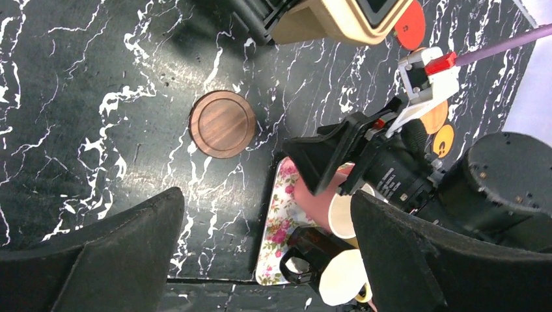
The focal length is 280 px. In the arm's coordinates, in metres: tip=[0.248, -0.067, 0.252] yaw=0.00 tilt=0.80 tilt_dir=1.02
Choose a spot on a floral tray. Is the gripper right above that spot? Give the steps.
Floral tray: at (276, 221)
Spot straight below the gripper: (178, 137)
Offset right in the picture ≈ 0.141 m
Offset up in the picture ≈ -0.142 m
Picture right, in the arm's axes = (cos(yaw), sin(yaw)) = (cos(0.00), sin(0.00)) = (1.000, 0.000)
Picture up, in the arm's axes = (-sin(yaw), cos(yaw)) = (0.000, 1.000)
Move = offset right × picture right + offset up × picture up = 0.141 × (1.000, 0.000) + (-0.142) × (0.000, 1.000) = (0.141, -0.142) m
Goal = tip + move = (0.248, -0.067) + (0.141, -0.142) = (0.389, -0.209) m
Length of the move = √(0.141² + (-0.142)²) = 0.200 m
Lined up (within 0.02 m)? 0.200 ≥ 0.02, so no
